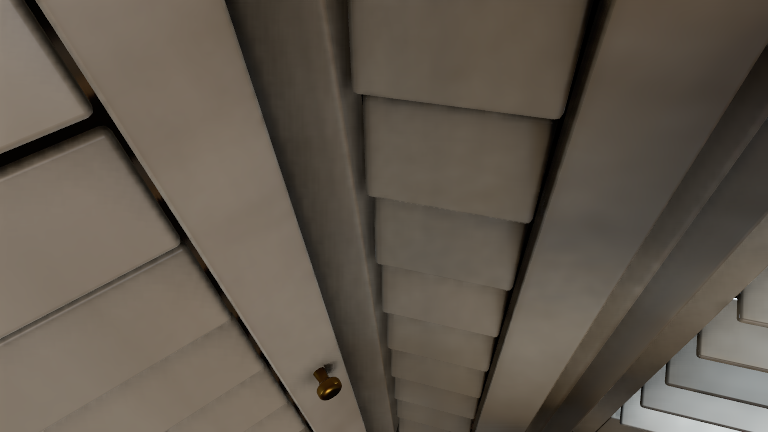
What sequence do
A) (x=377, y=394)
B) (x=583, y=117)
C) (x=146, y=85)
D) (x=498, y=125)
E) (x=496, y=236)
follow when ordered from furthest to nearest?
(x=377, y=394)
(x=496, y=236)
(x=498, y=125)
(x=583, y=117)
(x=146, y=85)

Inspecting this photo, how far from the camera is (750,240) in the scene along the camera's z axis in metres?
0.318

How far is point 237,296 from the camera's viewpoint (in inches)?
9.43

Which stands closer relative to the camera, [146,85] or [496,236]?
[146,85]

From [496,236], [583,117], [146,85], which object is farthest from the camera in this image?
[496,236]

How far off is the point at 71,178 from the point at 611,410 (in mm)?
623

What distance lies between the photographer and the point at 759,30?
136 millimetres

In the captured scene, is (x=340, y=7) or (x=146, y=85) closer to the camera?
(x=146, y=85)

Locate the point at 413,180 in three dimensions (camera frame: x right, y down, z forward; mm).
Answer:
(14, -17, 236)

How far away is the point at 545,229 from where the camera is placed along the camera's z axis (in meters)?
0.227

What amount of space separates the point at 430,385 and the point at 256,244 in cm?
28.2

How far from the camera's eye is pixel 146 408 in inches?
10.73

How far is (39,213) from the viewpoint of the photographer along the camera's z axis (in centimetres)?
16.6

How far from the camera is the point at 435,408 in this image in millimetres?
494

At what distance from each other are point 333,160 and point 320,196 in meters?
0.031

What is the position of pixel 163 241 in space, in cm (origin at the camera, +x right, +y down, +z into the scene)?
(-8.9, 1.0, 19.7)

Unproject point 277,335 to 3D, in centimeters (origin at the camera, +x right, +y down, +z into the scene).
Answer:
(-6.2, 7.0, 28.5)

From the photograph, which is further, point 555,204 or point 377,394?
point 377,394

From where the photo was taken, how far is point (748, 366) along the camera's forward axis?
409 mm

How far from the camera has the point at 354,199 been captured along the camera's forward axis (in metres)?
0.250

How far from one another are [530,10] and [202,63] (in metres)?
0.108

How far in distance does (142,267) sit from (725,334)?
0.455 metres

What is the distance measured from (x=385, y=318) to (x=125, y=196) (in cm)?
25.1
